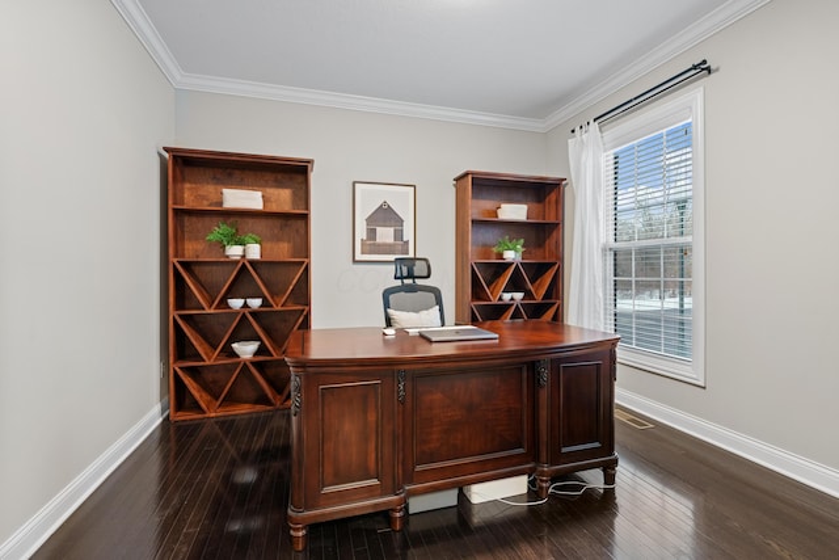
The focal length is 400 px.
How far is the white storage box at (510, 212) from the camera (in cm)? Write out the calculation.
Edges: (496, 211), (527, 212)
Physical size ~ 32.4 cm
Apparent size = sqrt((527 - 496)**2 + (212 - 211)**2) = 31 px
Depth = focal length * physical size / apparent size = 400 * 32.4 / 31 = 418.1 cm
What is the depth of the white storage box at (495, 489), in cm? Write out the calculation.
Edges: (465, 495), (528, 484)
Physical size ~ 33.0 cm
Apparent size = sqrt((528 - 465)**2 + (495 - 484)**2) = 64 px
Depth = focal length * physical size / apparent size = 400 * 33.0 / 64 = 206.2 cm
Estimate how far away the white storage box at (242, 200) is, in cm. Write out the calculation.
Edges: (221, 198), (263, 200)
Physical size ~ 35.0 cm
Apparent size = sqrt((263 - 221)**2 + (200 - 198)**2) = 42 px
Depth = focal length * physical size / apparent size = 400 * 35.0 / 42 = 333.3 cm
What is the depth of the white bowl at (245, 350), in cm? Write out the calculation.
Edges: (230, 345), (260, 345)
Physical size ~ 24.6 cm
Apparent size = 260 - 230 = 30 px
Depth = focal length * physical size / apparent size = 400 * 24.6 / 30 = 328.0 cm
